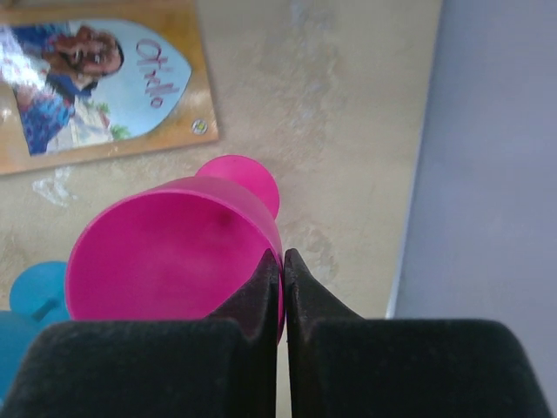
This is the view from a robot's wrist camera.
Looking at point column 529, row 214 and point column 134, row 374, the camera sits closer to point column 134, row 374.
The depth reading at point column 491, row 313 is 304 mm.
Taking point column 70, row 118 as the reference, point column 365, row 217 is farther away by 80 mm.
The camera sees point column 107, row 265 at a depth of 154 mm.
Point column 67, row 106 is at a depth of 291 mm.
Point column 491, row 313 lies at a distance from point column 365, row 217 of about 147 mm.
